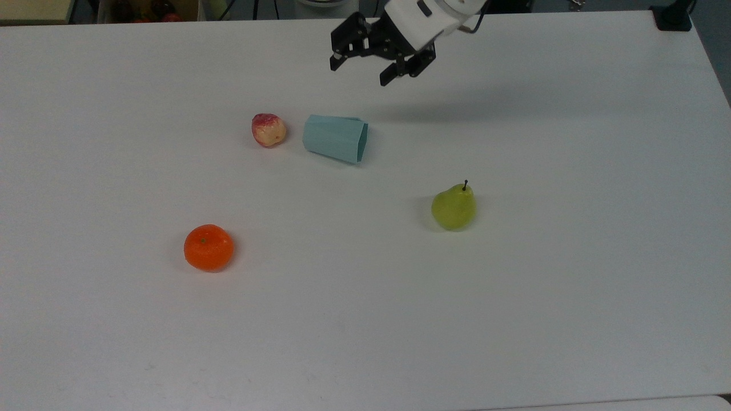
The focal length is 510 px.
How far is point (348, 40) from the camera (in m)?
0.69
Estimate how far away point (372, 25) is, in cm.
68.9
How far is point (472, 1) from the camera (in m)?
0.59
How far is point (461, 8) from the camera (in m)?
0.60
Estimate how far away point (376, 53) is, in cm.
71.7
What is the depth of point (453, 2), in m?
0.60
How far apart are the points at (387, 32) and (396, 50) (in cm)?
5.2
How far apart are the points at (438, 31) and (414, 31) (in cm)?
3.2
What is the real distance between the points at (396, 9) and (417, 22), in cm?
2.9
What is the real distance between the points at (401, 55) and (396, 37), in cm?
5.3
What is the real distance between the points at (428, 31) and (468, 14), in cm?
6.1
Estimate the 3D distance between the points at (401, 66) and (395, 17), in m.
0.16
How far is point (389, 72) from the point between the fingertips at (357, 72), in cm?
5.0
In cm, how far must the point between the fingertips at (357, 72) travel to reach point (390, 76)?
5.1
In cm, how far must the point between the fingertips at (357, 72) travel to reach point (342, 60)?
5.6
